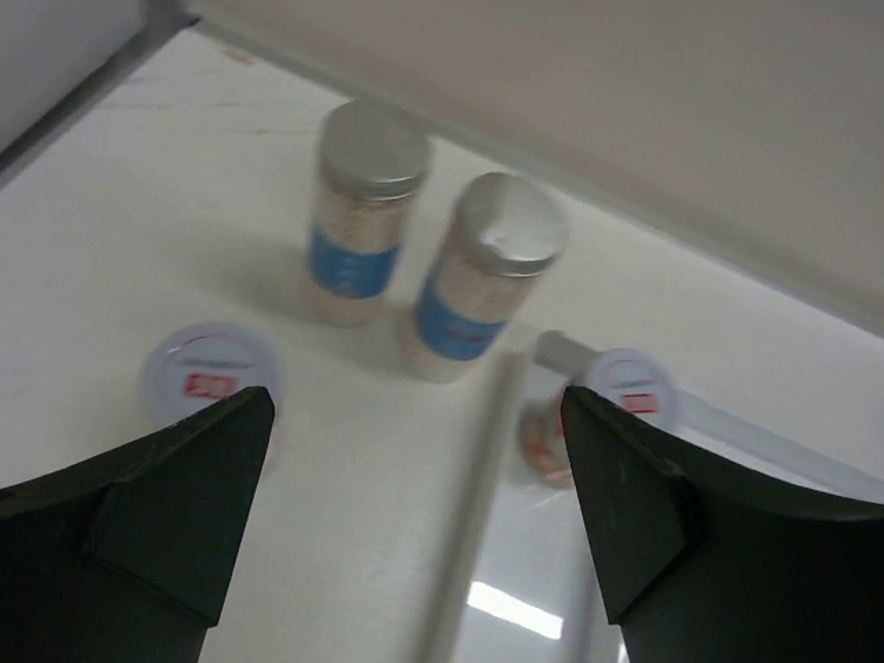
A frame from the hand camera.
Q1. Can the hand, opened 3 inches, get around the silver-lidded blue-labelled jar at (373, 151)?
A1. yes

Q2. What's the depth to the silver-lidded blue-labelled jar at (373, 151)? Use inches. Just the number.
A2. 10.6

